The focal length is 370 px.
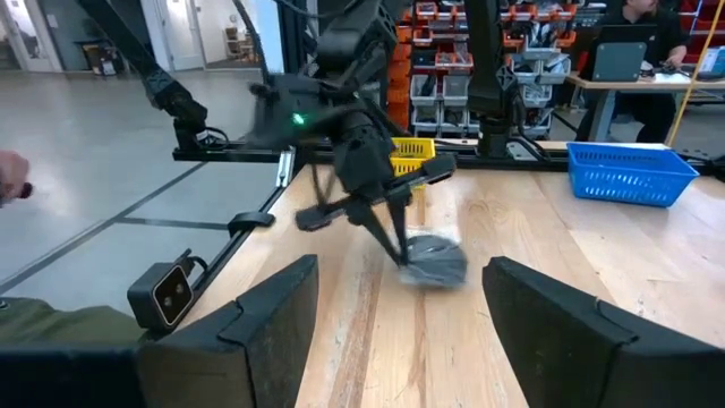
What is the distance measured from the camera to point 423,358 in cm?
31.1

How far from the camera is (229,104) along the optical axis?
3.580 meters

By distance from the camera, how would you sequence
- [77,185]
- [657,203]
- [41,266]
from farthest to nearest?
[77,185], [41,266], [657,203]

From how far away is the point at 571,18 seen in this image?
6.251 feet

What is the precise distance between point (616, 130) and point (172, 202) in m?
2.901

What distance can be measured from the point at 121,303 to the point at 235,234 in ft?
4.554

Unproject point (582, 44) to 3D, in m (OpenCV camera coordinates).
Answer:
(1.171, -0.873, 1.952)

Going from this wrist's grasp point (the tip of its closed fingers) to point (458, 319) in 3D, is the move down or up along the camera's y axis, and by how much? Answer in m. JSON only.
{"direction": "down", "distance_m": 0.087}

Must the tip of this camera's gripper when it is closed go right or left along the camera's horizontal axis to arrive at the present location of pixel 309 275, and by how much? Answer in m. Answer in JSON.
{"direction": "left", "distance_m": 0.024}

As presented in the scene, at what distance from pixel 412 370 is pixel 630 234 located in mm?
367

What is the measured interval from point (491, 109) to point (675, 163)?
0.280 meters

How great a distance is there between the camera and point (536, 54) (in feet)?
6.425

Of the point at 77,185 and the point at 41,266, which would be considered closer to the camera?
the point at 41,266

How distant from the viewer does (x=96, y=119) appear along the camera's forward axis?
4.069m

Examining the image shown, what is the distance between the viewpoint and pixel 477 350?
12.50 inches

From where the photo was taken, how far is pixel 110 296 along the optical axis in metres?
1.576

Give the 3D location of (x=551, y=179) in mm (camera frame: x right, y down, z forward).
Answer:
(323, -49, 632)

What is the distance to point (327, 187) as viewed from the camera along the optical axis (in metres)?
0.618

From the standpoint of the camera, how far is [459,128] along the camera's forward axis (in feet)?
7.530

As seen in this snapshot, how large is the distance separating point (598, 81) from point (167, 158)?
10.072 feet

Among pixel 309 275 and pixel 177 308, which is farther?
pixel 177 308

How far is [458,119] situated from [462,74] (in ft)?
0.863

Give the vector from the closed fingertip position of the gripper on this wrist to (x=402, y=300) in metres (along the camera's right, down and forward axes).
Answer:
(0.029, 0.075, 0.265)

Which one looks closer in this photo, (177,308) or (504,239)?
(177,308)

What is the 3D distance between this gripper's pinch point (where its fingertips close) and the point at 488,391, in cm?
22.9

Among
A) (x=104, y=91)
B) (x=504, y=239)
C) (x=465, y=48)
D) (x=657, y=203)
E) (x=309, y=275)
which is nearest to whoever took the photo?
(x=309, y=275)

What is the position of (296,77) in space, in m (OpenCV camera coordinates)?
(-0.066, -0.129, 0.363)
